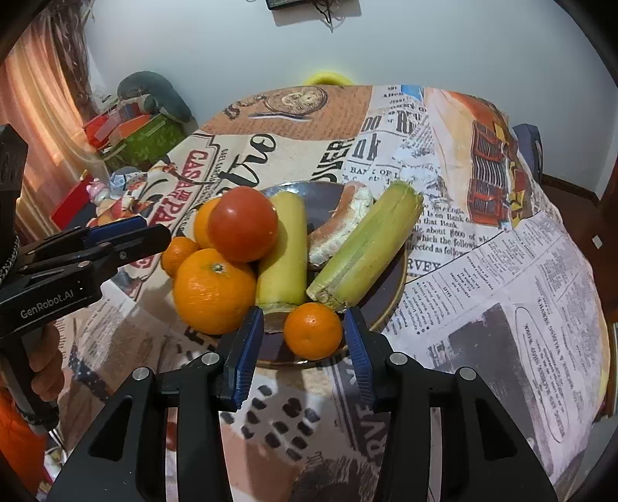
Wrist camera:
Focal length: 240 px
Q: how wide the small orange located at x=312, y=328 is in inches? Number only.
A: 1.3
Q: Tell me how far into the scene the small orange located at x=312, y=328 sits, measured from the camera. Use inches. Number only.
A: 5.0
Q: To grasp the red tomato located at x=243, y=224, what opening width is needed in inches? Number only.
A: 1.8
